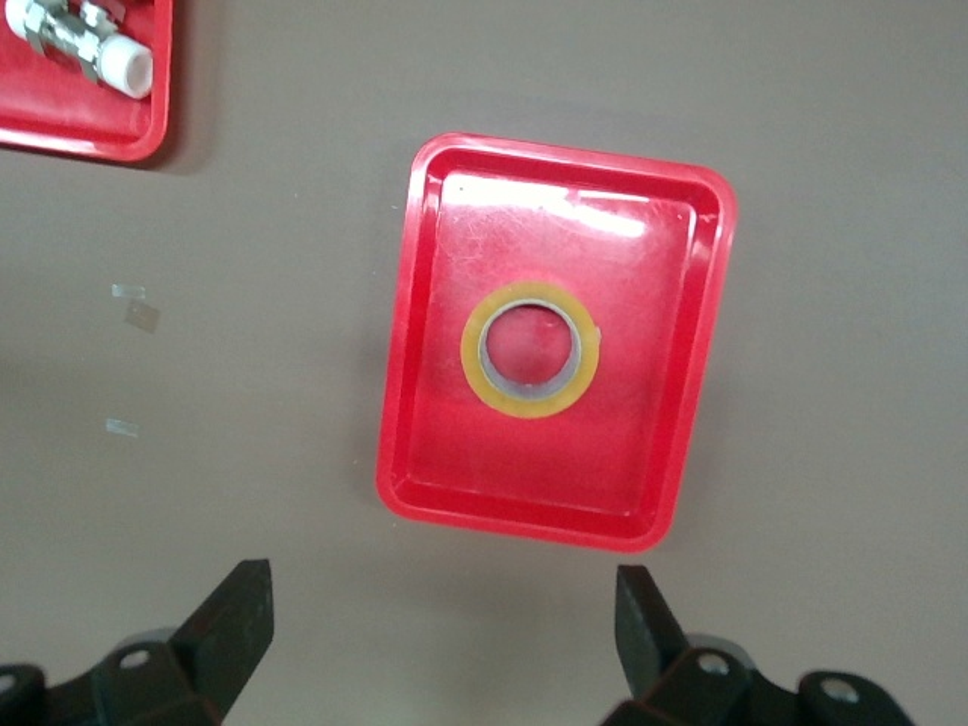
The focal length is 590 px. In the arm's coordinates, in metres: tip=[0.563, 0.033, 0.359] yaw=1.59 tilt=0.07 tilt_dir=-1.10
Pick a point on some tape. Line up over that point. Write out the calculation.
Tape: at (519, 400)
Going straight down, the gripper lands at: (497, 373)
Error right in the picture ≈ 0.020 m
Error up in the picture ≈ -0.020 m
Picture right, in the arm's axes = (cos(yaw), sin(yaw)) = (cos(1.59), sin(1.59)) = (-0.019, 1.000)
Picture up, in the arm's axes = (-sin(yaw), cos(yaw)) = (-1.000, -0.019)
Move = error right × picture right + error up × picture up = 0.020 × (-0.019, 1.000) + (-0.020) × (-1.000, -0.019) = (0.020, 0.020) m
Target = tip + move = (0.563, 0.033) + (0.020, 0.020) = (0.583, 0.053) m
Distance to move = √(0.020² + 0.020²) = 0.028 m
Already lined up (within 0.02 m)? 0.028 ≥ 0.02, so no
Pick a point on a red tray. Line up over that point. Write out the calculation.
Red tray: at (626, 235)
Going straight down, the gripper lands at: (497, 373)
Error right in the picture ≈ 0.110 m
Error up in the picture ≈ 0.119 m
Picture right, in the arm's axes = (cos(yaw), sin(yaw)) = (cos(1.59), sin(1.59)) = (-0.019, 1.000)
Picture up, in the arm's axes = (-sin(yaw), cos(yaw)) = (-1.000, -0.019)
Move = error right × picture right + error up × picture up = 0.110 × (-0.019, 1.000) + 0.119 × (-1.000, -0.019) = (-0.121, 0.108) m
Target = tip + move = (0.563, 0.033) + (-0.121, 0.108) = (0.442, 0.141) m
Distance to move = √((-0.121)² + 0.108²) = 0.162 m
Already lined up (within 0.02 m)? 0.162 ≥ 0.02, so no
